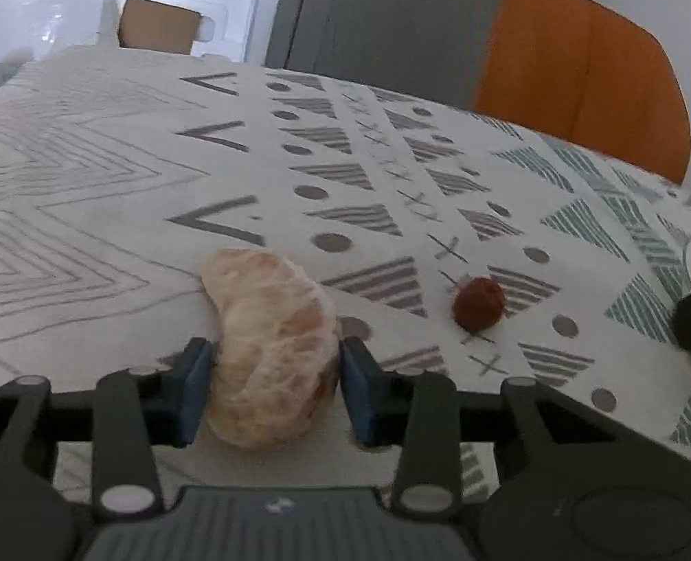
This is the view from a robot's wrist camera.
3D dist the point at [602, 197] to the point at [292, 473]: 14.3 in
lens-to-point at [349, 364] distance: 5.2 in
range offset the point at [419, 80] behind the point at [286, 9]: 8.9 in
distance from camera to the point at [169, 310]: 7.2 in
